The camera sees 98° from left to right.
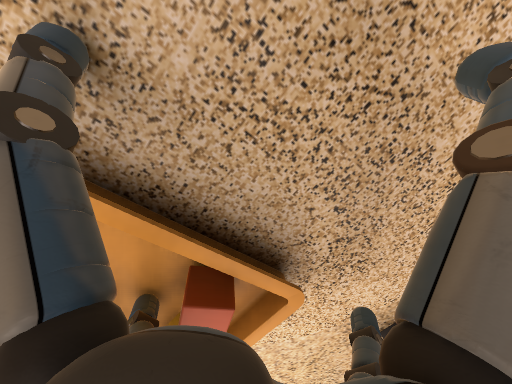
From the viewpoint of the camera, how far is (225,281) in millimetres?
190

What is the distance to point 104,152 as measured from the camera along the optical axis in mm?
143

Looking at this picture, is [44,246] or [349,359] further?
[349,359]

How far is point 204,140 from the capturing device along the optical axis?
0.146 metres

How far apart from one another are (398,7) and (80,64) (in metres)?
0.165

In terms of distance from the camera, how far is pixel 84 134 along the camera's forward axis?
0.136 meters

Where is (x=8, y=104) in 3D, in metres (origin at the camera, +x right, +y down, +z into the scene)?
(-0.067, -0.024, 0.060)

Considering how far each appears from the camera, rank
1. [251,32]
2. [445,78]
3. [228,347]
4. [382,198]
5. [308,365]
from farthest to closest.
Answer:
1. [308,365]
2. [382,198]
3. [445,78]
4. [251,32]
5. [228,347]

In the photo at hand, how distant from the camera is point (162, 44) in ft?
0.388

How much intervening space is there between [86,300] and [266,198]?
136 millimetres

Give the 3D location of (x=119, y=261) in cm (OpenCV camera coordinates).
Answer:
(-11.4, 5.8, 18.5)

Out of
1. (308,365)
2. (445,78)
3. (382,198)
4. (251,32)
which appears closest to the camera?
(251,32)

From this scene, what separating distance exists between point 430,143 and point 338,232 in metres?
0.099

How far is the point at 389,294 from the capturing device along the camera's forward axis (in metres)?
0.264

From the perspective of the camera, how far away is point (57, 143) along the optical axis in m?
0.065

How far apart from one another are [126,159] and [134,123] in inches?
1.00

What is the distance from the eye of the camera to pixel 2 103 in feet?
0.195

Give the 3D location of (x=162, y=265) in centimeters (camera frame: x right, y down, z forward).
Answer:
(-8.1, 6.4, 19.3)

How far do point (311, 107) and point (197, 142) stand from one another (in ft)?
0.255

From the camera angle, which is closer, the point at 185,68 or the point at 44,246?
the point at 44,246

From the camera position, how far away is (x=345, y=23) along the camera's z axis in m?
0.123

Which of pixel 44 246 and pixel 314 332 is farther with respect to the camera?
pixel 314 332

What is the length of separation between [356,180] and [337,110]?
0.196 ft
